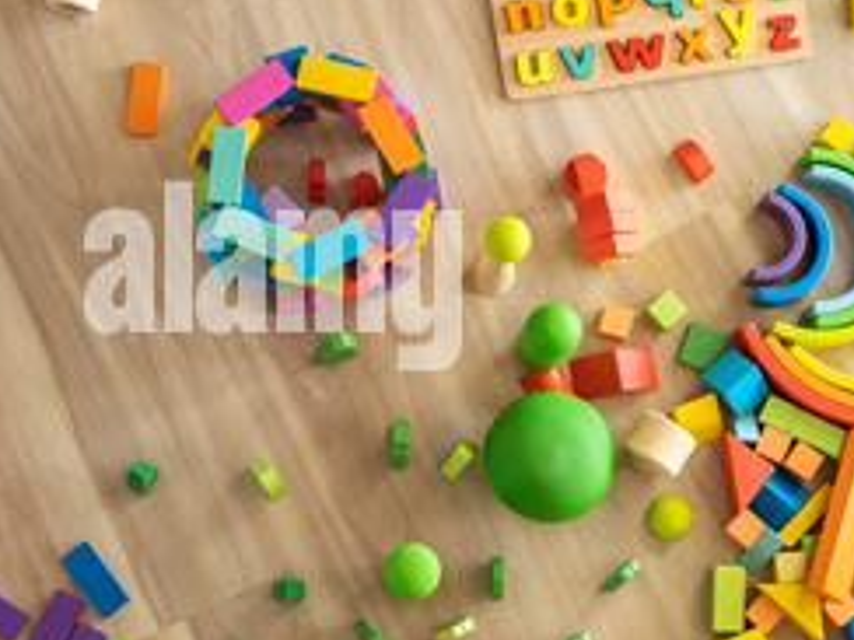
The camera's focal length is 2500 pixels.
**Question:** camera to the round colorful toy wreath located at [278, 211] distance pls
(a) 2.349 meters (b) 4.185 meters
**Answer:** a

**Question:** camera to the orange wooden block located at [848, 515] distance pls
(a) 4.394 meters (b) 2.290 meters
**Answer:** b

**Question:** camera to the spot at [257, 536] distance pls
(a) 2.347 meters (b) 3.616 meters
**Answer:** a

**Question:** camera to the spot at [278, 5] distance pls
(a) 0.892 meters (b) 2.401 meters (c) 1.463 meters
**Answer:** b

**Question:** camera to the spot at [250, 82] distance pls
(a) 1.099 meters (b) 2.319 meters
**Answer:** b

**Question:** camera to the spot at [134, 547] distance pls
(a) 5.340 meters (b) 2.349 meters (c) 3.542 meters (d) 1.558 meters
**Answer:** b

